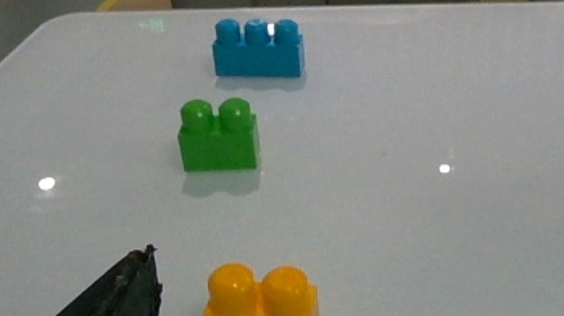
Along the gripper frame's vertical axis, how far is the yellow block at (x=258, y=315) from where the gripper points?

down by 21.9 centimetres

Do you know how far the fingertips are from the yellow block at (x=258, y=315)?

29.0 centimetres

